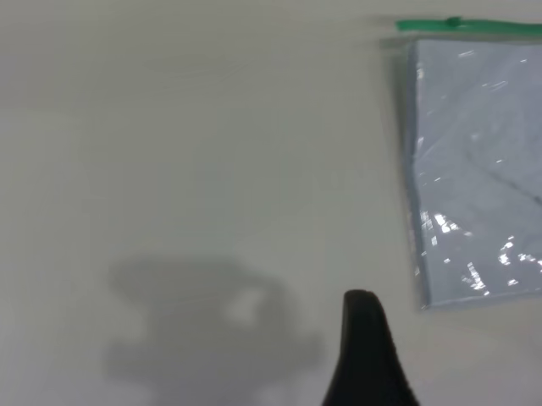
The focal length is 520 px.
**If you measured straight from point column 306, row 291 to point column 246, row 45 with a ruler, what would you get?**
21.6 cm

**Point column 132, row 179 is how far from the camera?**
41.6 cm

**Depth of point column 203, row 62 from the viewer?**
44.0 cm

